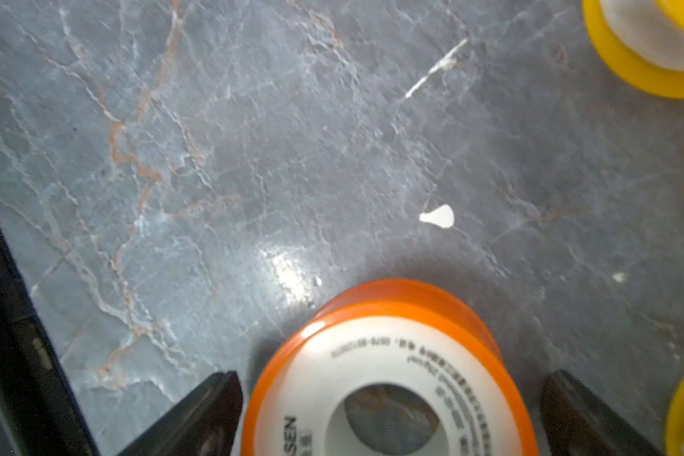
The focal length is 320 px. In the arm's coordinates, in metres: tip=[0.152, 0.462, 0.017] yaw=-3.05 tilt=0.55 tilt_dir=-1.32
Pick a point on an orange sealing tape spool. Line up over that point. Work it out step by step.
Orange sealing tape spool: pixel (397, 334)
Spot straight below the gripper: (393, 379)
Offset right in the picture ≈ 0.004 m
Offset up in the picture ≈ 0.019 m
Picture right, in the arm's axes = (cos(yaw), sin(yaw)) = (cos(-3.05), sin(-3.05)) = (-0.996, -0.091)
Picture up, in the arm's axes = (-sin(yaw), cos(yaw)) = (0.091, -0.996)
Move = offset right × picture right + offset up × picture up = 0.004 × (-0.996, -0.091) + 0.019 × (0.091, -0.996) = (-0.002, -0.019) m
New position = tip + move = (0.152, 0.462) + (-0.002, -0.019) = (0.150, 0.443) m
Distance to move = √((-0.002)² + (-0.019)²) = 0.019 m
Lined up already (within 0.02 m)? 0.019 < 0.02, so yes
